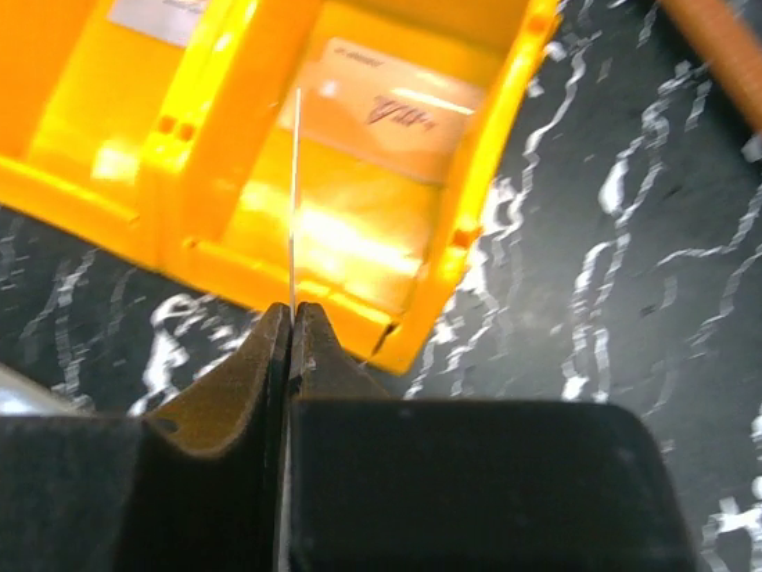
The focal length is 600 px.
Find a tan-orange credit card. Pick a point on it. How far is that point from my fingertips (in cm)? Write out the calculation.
Where the fingertips would meet: at (292, 317), depth ≈ 14.9 cm
Tan-orange credit card: at (390, 108), depth ≈ 30.4 cm
Forward = object depth − fingertip depth = 30.4 − 14.9 = 15.5 cm
Right of the fingertips ≈ 4.1 cm
Down from the fingertips ≈ -8.7 cm
Straight-line distance = √(forward² + right² + down²) = √(15.5² + 4.1² + (-8.7)²) = 18.2 cm
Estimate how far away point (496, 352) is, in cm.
28.7
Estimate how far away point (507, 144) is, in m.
0.300
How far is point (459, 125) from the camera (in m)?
0.300
